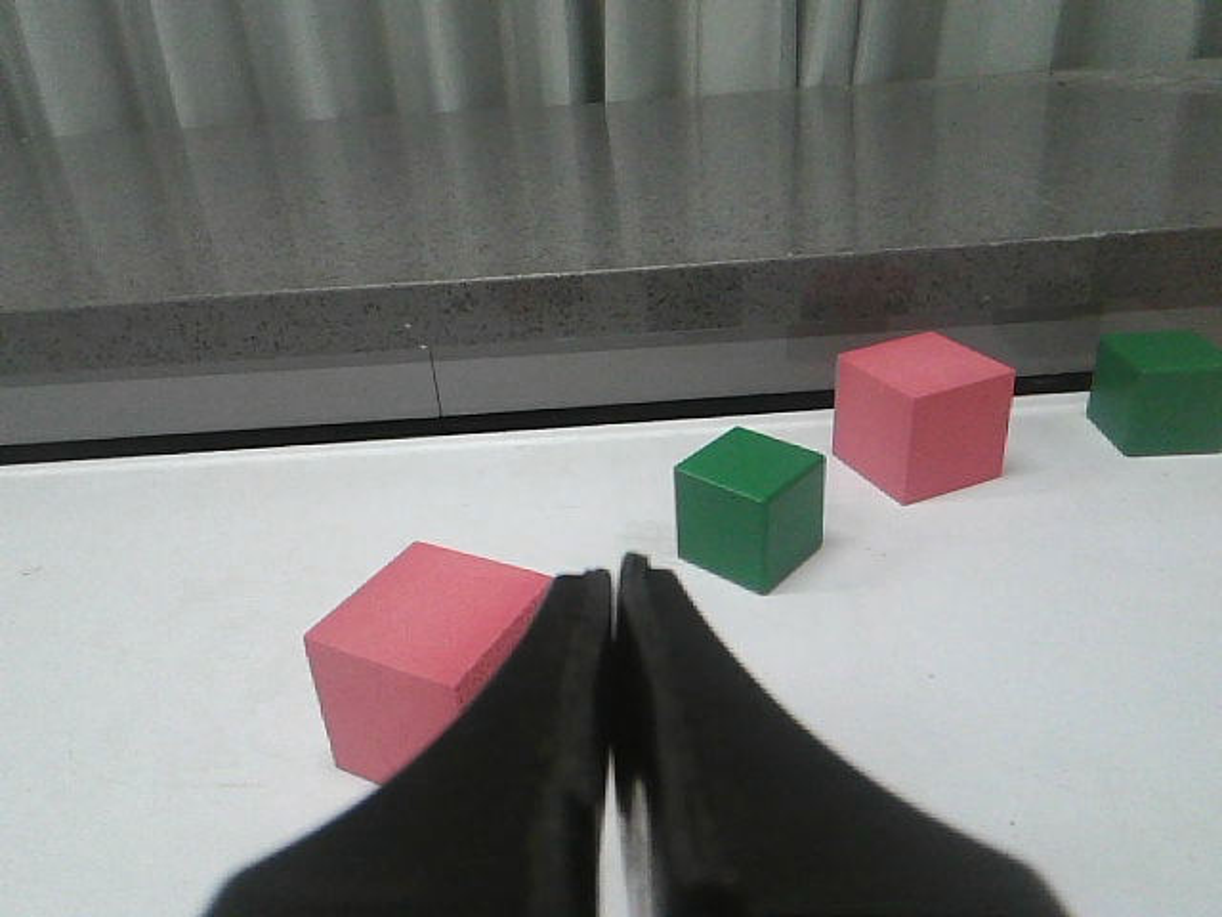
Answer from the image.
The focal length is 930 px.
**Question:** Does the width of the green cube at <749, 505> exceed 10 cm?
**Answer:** No

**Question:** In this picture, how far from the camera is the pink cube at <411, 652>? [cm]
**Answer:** 29.4

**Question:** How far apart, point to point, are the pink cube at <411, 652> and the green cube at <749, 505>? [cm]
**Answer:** 15.2

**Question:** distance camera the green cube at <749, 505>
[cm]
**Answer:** 38.1

